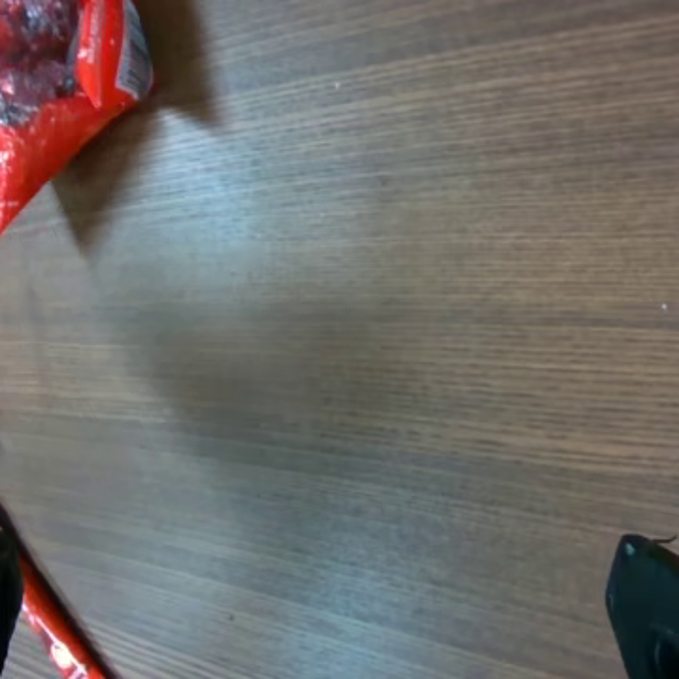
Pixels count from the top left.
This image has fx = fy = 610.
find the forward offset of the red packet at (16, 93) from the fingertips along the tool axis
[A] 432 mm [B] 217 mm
[B] 217 mm

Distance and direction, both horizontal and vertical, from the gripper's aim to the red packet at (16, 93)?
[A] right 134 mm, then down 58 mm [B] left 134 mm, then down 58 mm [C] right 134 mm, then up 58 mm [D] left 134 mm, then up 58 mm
[D] left 134 mm, then up 58 mm

